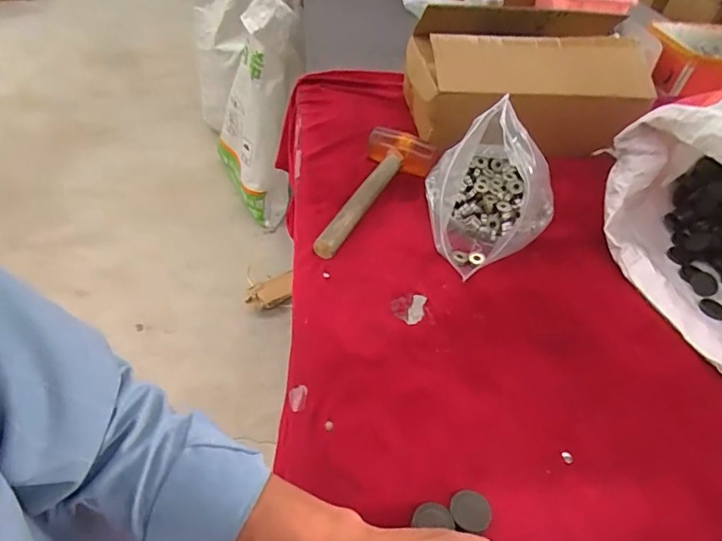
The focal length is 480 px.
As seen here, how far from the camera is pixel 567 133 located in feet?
2.572

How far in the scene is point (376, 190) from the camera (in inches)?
27.40

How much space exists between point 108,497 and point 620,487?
432 millimetres

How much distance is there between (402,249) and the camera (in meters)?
0.636

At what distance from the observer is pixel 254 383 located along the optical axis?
4.649 feet

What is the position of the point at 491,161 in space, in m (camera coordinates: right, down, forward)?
(0.197, -0.164, 0.729)

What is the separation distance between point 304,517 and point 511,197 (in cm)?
51.2

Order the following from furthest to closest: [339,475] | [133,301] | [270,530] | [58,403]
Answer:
[133,301]
[339,475]
[270,530]
[58,403]

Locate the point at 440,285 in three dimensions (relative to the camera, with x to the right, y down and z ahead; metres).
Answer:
(0.098, 0.018, 0.595)

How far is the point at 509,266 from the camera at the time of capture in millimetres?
618

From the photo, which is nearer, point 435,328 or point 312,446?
point 312,446

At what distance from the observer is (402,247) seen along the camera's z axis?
2.097 ft

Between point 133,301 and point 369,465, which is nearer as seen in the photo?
point 369,465

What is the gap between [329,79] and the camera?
0.966 meters

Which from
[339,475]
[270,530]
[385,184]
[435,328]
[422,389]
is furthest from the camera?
[385,184]

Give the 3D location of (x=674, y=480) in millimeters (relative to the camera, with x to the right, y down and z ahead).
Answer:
(296, 198, 457)

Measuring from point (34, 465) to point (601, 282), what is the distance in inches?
23.73

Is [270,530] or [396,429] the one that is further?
[396,429]

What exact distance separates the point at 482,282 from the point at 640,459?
0.244 m

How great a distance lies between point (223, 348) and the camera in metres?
1.442

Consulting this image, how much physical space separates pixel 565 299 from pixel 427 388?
8.38 inches

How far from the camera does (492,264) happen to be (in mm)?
619

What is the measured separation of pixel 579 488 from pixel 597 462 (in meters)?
0.037
